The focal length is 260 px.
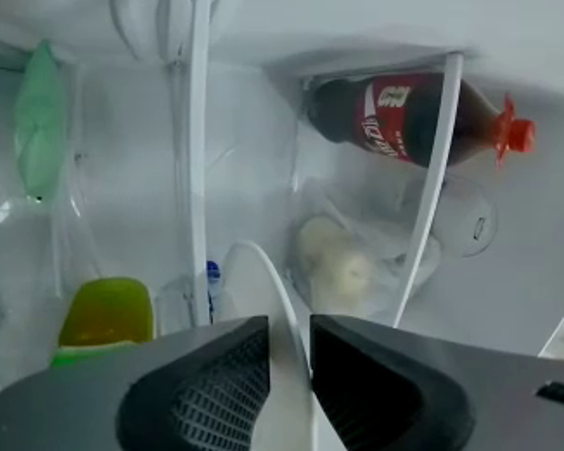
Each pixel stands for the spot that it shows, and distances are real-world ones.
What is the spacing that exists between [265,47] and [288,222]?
12.42 inches

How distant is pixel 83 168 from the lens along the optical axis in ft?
1.032

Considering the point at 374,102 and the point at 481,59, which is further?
the point at 374,102

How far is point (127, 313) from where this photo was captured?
297mm

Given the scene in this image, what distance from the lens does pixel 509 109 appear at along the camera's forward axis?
0.165m

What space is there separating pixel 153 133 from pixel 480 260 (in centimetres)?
53.4

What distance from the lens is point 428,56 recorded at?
6.96 inches

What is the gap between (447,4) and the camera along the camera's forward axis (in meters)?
0.091

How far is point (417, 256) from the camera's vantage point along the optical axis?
0.773ft

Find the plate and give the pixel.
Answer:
(258, 282)

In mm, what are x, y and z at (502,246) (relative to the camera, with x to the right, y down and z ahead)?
(327, 41, 321)

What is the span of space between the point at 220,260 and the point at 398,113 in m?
0.373

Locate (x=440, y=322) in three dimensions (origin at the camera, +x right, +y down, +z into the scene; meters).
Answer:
(0.285, 0.184, 0.426)

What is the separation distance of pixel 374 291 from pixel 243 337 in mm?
361

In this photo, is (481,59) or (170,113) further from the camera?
(170,113)

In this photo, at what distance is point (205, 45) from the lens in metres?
0.097

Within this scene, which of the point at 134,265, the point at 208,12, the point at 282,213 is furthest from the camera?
the point at 282,213

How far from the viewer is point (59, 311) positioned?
0.272 meters
